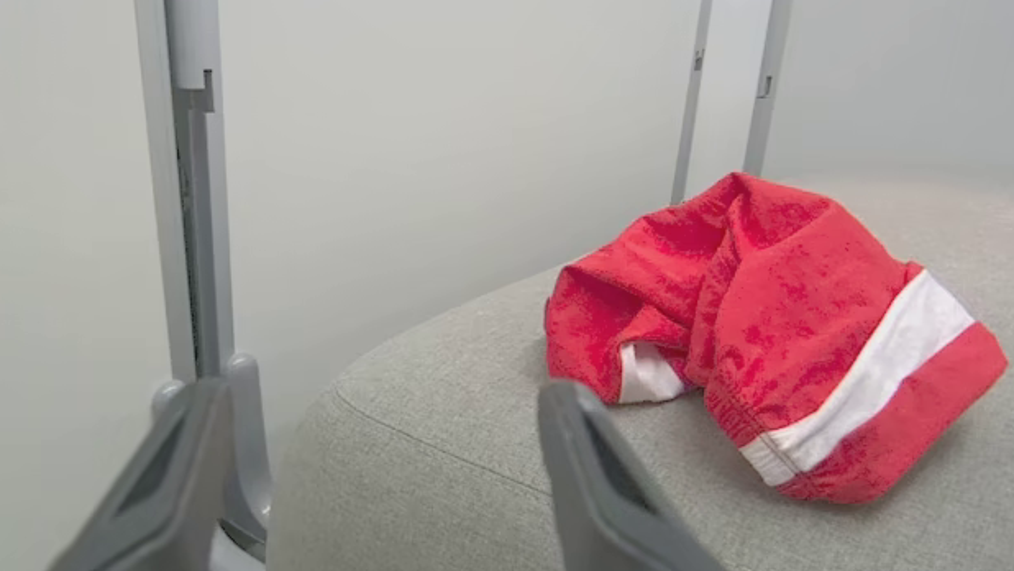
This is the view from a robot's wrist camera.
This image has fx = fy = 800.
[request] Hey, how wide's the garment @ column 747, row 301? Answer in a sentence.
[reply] The width of the garment @ column 747, row 301 is 18.2 centimeters.
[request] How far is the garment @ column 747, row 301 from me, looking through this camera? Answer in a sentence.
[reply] Judging by eye, the garment @ column 747, row 301 is 36.9 centimeters from the camera.
